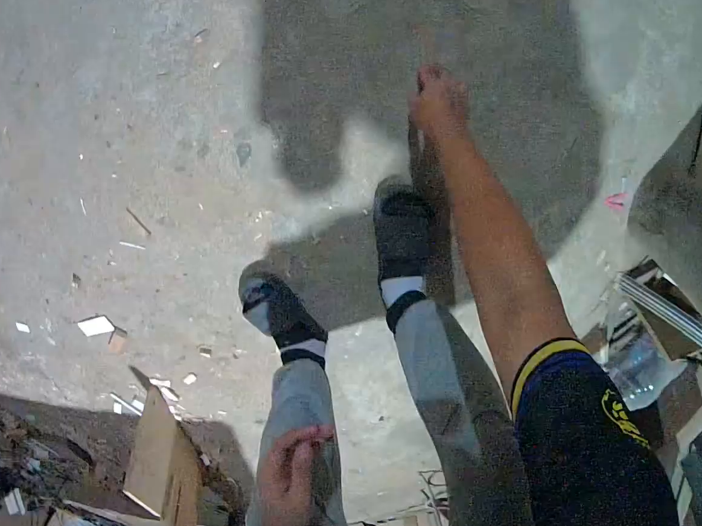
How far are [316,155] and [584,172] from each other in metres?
0.61

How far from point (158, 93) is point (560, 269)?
1.01 metres

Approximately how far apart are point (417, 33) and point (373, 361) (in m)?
0.80

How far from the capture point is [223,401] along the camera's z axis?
103.7cm

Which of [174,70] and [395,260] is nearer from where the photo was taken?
[174,70]

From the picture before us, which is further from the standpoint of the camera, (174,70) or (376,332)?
(376,332)

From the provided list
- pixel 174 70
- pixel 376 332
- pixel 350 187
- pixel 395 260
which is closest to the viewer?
pixel 174 70

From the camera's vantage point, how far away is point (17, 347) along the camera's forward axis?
813 mm

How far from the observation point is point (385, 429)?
4.217ft

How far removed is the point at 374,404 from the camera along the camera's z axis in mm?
1157

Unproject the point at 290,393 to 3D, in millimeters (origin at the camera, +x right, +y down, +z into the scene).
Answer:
(-113, 254, 684)

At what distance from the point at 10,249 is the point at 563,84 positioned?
4.307 feet

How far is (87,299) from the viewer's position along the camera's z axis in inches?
29.43

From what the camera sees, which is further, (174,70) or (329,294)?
(329,294)

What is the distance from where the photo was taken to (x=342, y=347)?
36.28 inches

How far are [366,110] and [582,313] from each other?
3.153 ft

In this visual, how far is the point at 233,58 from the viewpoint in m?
0.51

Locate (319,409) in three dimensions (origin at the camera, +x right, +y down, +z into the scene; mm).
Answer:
(-57, 289, 691)

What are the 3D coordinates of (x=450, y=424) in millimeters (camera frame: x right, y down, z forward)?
(144, 226, 475)

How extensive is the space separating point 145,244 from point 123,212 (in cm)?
8.4

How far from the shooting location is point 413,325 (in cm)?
63.3

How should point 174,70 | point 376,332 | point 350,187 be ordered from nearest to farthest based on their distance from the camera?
point 174,70
point 350,187
point 376,332

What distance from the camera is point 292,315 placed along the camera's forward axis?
805 mm
